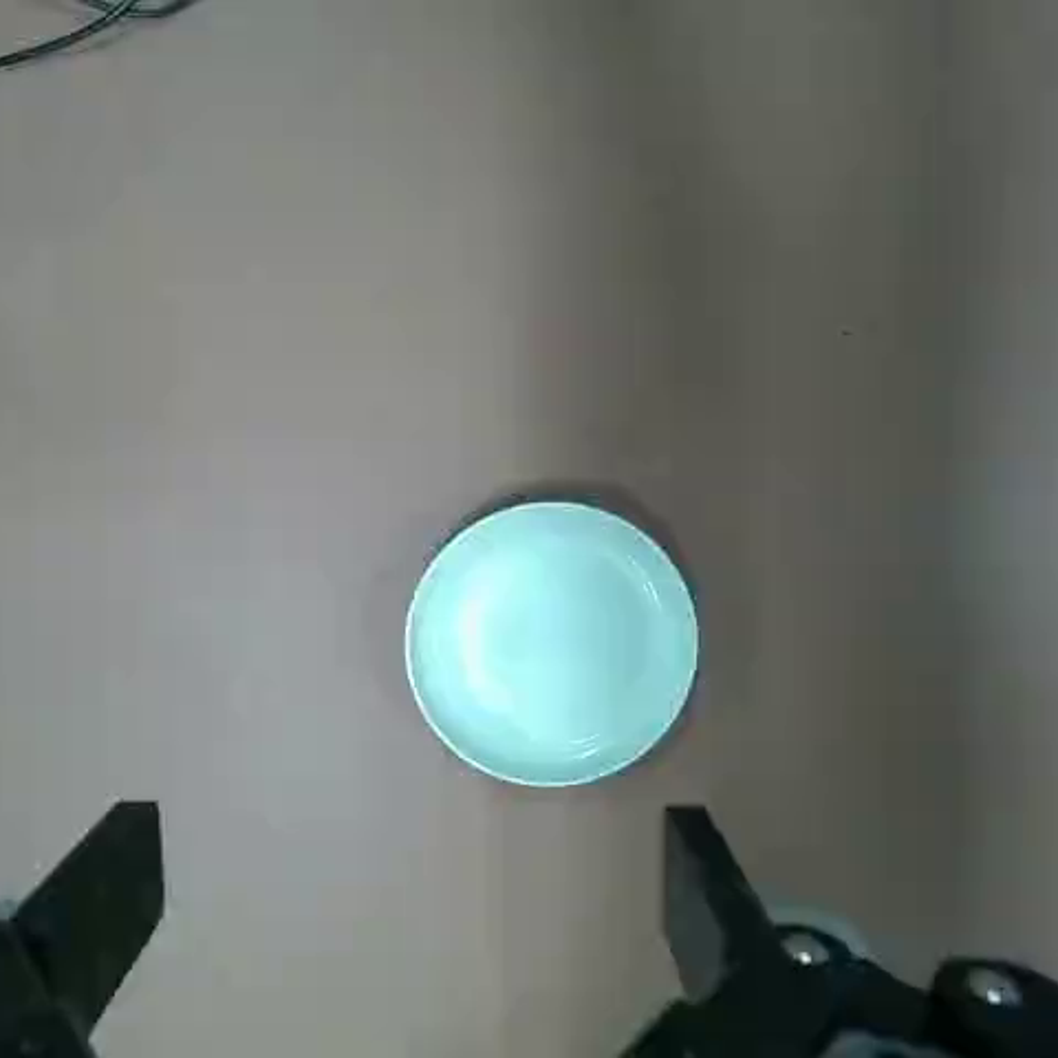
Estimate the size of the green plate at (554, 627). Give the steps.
Actual span ≈ 20.0 cm
Opposite edges: (406, 644), (697, 644)
Span in the image = 697 - 406 = 291 px
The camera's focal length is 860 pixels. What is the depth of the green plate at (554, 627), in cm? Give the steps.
Depth = focal length * actual span / span in the image = 860 * 20.0 / 291 = 59.1 cm
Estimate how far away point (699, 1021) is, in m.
0.078
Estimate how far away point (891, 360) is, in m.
0.578
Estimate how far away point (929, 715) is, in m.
0.607
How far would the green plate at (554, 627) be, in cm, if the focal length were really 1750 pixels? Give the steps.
Depth = focal length * actual span / span in the image = 1750 * 20.0 / 291 = 120.3 cm
